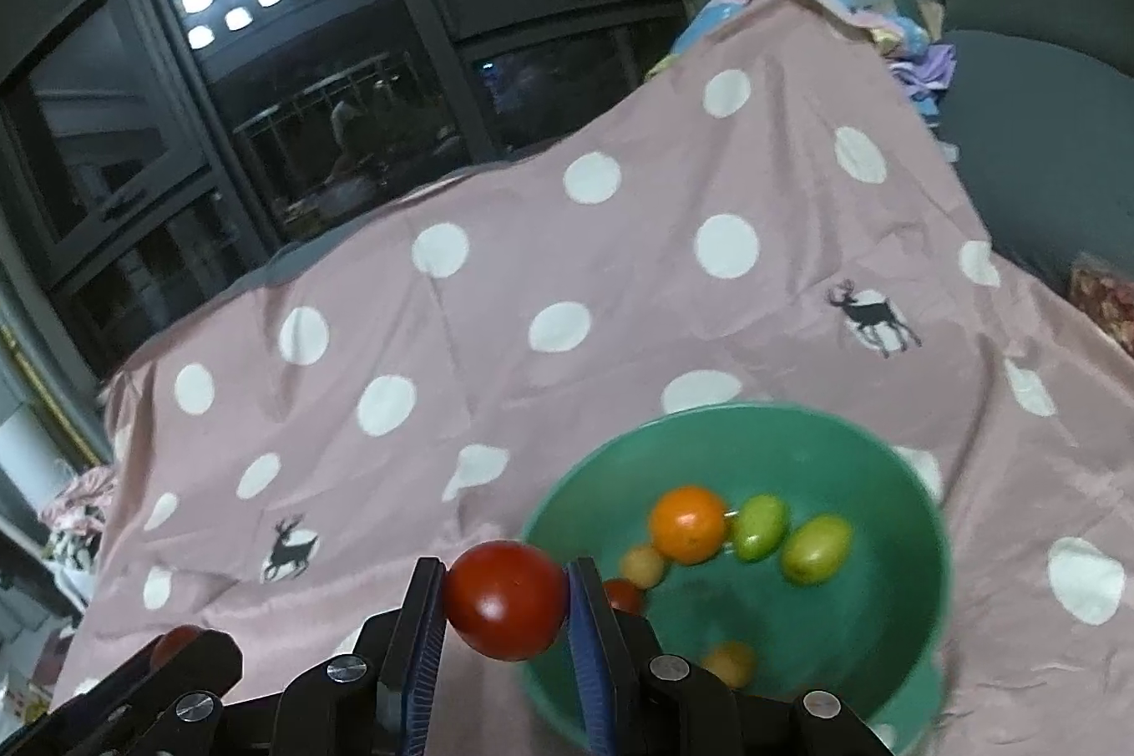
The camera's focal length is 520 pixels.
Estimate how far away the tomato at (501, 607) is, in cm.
11.6
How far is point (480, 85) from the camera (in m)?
0.999
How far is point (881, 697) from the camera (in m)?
0.139
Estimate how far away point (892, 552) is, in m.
0.202
